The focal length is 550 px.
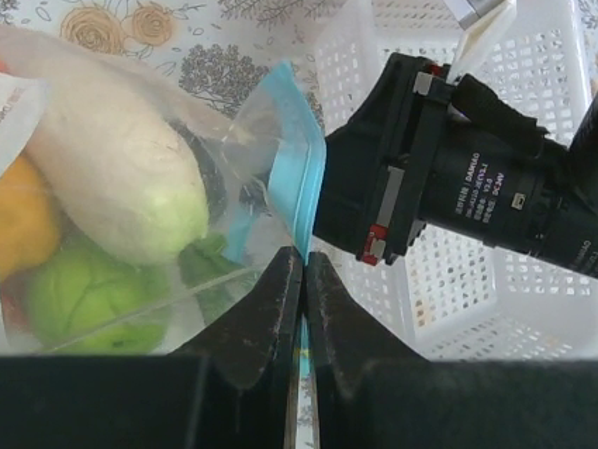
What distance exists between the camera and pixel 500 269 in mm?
568

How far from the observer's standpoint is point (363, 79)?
36.6 cm

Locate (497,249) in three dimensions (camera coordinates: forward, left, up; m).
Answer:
(0.566, -0.204, -0.026)

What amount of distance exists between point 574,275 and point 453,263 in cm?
11.3

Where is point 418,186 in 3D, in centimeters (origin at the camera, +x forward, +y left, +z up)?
(24.8, -5.4, 1.7)

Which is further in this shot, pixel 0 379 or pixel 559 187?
pixel 559 187

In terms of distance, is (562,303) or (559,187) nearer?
(559,187)

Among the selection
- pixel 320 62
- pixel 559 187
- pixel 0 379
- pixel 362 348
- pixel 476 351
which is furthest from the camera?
pixel 476 351

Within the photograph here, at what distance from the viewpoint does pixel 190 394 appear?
0.03 metres

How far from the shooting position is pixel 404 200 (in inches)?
9.92

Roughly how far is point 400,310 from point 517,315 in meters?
0.25

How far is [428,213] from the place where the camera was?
0.26 m

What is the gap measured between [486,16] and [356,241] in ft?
0.40

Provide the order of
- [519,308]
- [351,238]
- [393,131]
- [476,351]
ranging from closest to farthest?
1. [393,131]
2. [351,238]
3. [476,351]
4. [519,308]

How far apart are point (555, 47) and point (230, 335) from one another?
50.8 cm

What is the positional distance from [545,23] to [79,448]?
0.55 meters

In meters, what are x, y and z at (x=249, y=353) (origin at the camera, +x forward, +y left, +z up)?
(0.080, 0.007, -0.018)

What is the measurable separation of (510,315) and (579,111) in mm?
215

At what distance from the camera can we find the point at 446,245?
1.748ft

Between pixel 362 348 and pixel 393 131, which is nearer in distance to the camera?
pixel 362 348

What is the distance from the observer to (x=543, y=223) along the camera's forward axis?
24.2cm

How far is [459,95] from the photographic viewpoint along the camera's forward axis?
242mm

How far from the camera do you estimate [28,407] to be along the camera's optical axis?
3.3 cm
